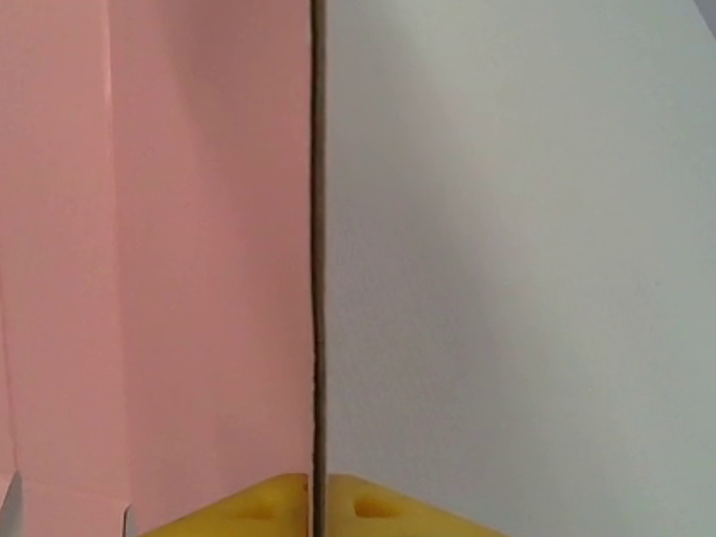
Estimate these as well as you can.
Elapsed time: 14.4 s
> dist the point at (494, 267) to the paper box located at (45, 181)? Round it. Spell it out.
twenty-two centimetres
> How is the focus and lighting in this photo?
Slightly soft and grainy, with dim, uneven lighting.
> What distance separates the paper box located at (45, 181) from the camera? Round it. Spell it out.
nineteen centimetres
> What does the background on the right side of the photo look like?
A plain, pale grey or off-white surface.
> Less than 30 centimetres from the camera: is that where the point at (52, 396) is?
yes
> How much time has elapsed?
The elapsed time is 14.4 seconds.
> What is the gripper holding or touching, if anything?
The yellow gripper fingers appear to be pinching the edge of a thin, flat panel that looks like pink cardboard.
> i need the depth for the point at (463, 350)
Round it. Spell it out.
thirty-one centimetres
